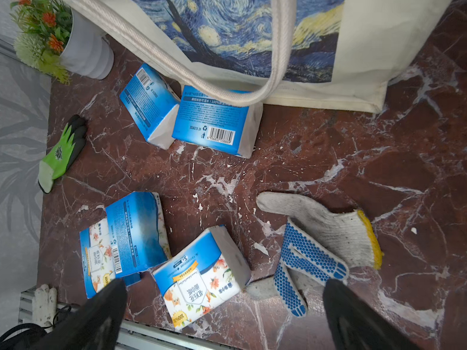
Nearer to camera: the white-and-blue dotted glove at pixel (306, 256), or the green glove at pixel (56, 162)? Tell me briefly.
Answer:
the white-and-blue dotted glove
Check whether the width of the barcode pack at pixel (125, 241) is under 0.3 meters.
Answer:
Yes
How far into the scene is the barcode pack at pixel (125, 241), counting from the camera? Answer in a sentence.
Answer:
It's 0.366 meters away.
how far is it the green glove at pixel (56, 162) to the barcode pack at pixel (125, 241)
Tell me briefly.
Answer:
0.423 meters or so.
